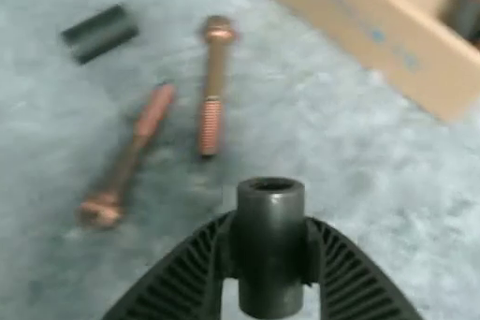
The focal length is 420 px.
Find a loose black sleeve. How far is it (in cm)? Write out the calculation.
Pixel: (98, 33)
Endpoints: (70, 48), (133, 17)
Apparent size = √((133 - 70)² + (48 - 17)²) = 70 px
True size ≈ 3.4 cm
Depth = focal length · true size / apparent size = 420 · 3.4 / 70 = 20.4 cm
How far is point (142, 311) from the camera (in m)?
0.08
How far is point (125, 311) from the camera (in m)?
0.08
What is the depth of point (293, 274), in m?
0.12
